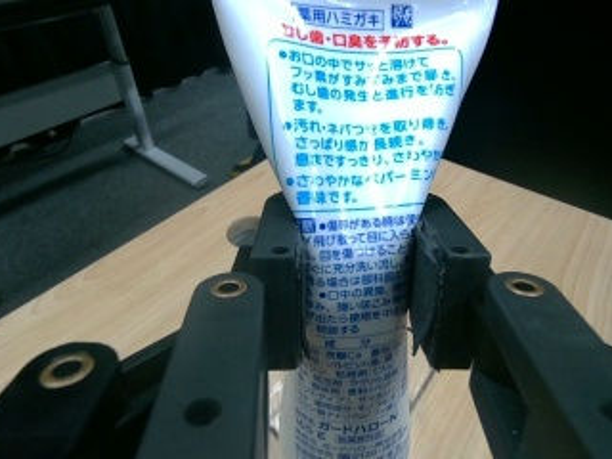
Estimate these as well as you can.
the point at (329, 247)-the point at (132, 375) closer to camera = The point at (132, 375).
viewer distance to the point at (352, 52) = 8.2 cm.
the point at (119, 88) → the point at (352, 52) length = 174.2 cm.
